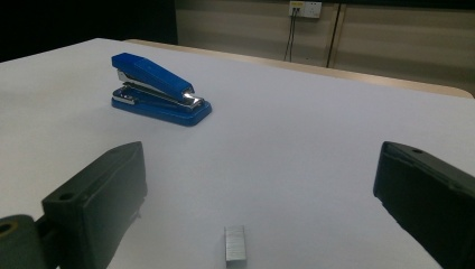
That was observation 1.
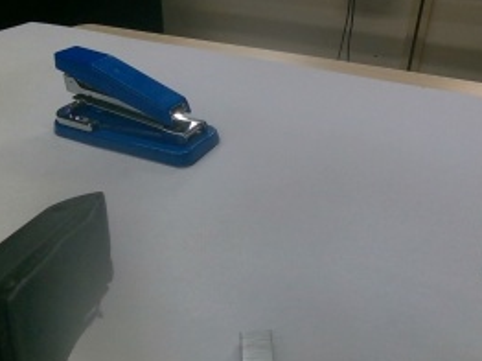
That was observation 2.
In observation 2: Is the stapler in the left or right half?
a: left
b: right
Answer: a
